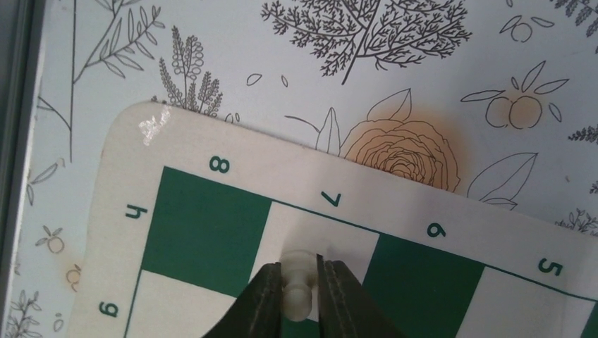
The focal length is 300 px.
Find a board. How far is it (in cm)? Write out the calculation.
Location: (218, 196)
Opposite edges: (89, 220), (537, 220)
Apparent span = 537 − 89 = 448 px
Actual span ≈ 14.9 cm
Depth = focal length × actual span / apparent span = 300 × 14.9 / 448 = 10.0 cm
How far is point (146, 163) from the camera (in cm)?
9.8
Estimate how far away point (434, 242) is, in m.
0.100
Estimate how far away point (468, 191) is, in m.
0.098
